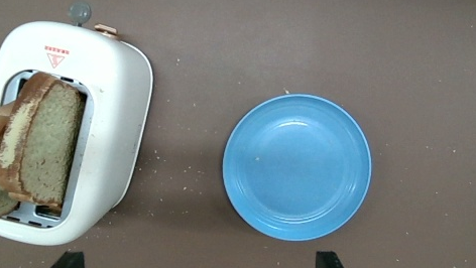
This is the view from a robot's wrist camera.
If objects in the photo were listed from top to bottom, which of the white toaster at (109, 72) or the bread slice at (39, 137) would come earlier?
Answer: the white toaster
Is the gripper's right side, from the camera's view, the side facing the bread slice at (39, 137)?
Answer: no
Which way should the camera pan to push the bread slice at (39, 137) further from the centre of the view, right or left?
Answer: right
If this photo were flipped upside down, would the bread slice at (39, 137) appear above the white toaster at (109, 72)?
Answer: yes
